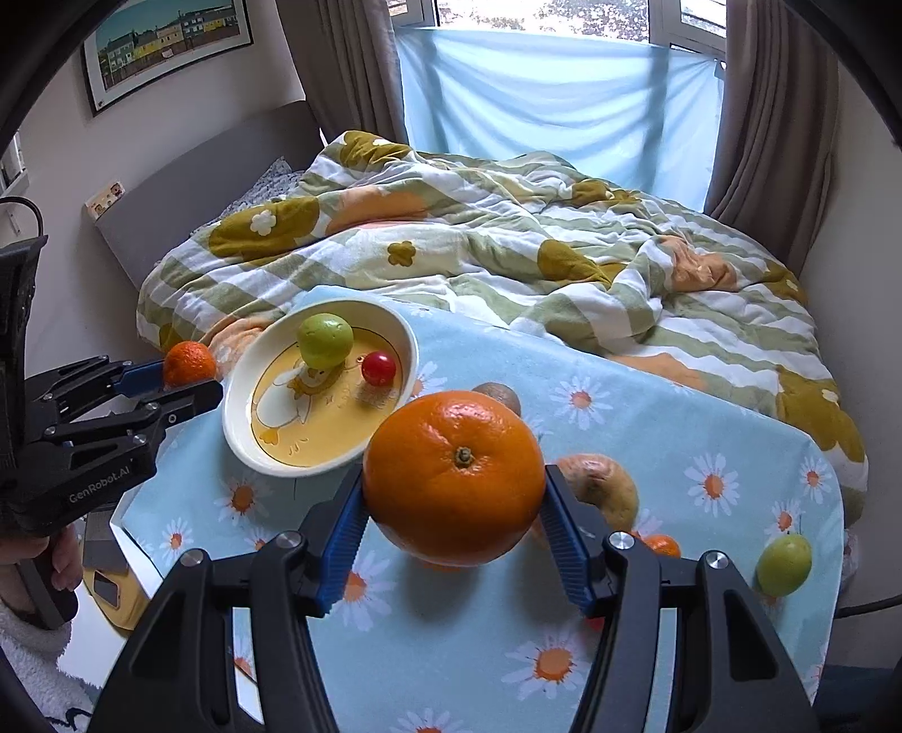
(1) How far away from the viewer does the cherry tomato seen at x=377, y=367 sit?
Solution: roughly 11.7 in
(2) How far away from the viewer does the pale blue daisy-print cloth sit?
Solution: roughly 7.3 in
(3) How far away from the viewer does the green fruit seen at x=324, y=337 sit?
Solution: roughly 11.6 in
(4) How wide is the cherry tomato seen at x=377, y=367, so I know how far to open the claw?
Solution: roughly 1.2 in
